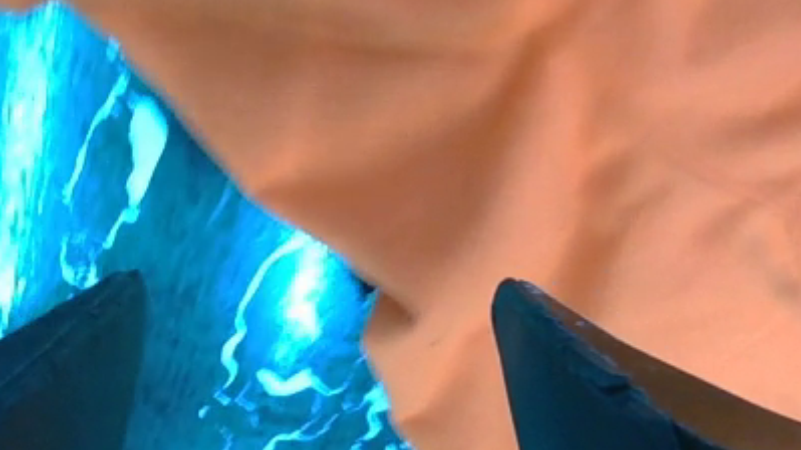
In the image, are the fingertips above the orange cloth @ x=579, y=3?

no

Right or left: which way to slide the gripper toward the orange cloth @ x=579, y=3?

right

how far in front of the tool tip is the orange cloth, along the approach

7.1 centimetres

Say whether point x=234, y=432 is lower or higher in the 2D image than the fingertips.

lower

